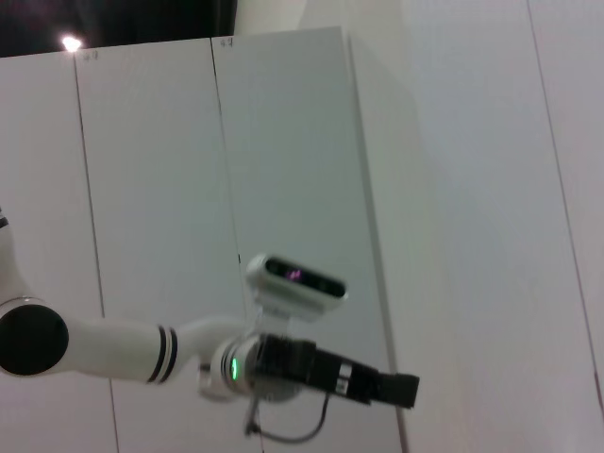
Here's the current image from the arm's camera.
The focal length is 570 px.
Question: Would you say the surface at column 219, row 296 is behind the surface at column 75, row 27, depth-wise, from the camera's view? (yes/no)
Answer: no

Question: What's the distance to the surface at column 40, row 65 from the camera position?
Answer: 1.54 meters or so.

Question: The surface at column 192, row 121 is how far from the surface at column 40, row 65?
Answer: I get 0.43 meters.

